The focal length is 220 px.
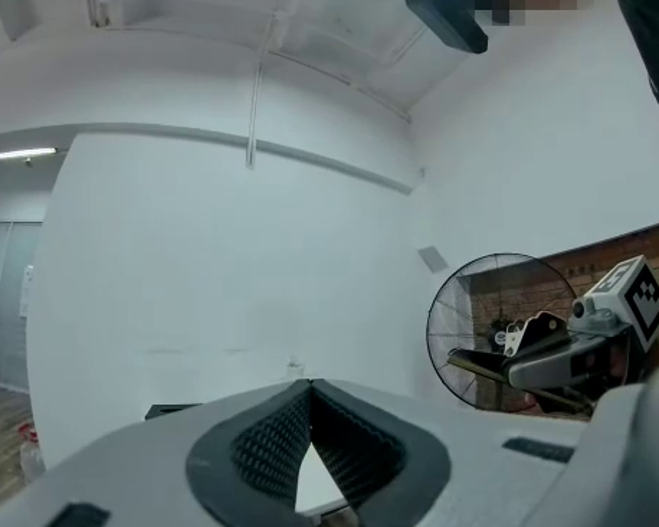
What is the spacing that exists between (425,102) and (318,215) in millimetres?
1723

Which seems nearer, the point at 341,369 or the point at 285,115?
the point at 341,369

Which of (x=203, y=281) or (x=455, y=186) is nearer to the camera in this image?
(x=203, y=281)

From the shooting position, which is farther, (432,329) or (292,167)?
(292,167)

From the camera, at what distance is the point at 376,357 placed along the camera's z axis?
3.895 ft

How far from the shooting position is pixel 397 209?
1587mm

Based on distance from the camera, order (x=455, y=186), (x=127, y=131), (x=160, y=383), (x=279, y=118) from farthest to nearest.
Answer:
1. (x=455, y=186)
2. (x=279, y=118)
3. (x=127, y=131)
4. (x=160, y=383)

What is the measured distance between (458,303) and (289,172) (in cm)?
138.9

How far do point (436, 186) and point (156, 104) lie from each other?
2.003 metres

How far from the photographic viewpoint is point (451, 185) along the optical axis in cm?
155.8

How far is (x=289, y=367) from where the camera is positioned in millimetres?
798

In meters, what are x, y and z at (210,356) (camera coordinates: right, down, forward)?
(-0.491, 0.390, 0.780)

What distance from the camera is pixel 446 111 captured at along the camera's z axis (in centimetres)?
160.4

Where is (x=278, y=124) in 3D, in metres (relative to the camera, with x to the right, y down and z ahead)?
(-0.293, -0.852, 1.182)

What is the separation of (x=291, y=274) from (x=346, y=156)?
88.3 cm

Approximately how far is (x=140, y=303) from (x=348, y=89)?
84.35 inches

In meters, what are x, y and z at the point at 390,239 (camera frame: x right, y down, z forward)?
(0.416, -0.162, 1.467)

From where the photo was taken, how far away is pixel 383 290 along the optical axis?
1.328 meters

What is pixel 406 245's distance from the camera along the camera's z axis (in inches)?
60.47

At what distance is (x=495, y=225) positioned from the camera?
4.150 feet

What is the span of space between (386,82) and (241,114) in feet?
4.882

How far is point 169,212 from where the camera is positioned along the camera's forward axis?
0.828m

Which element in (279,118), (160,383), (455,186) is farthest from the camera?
(455,186)
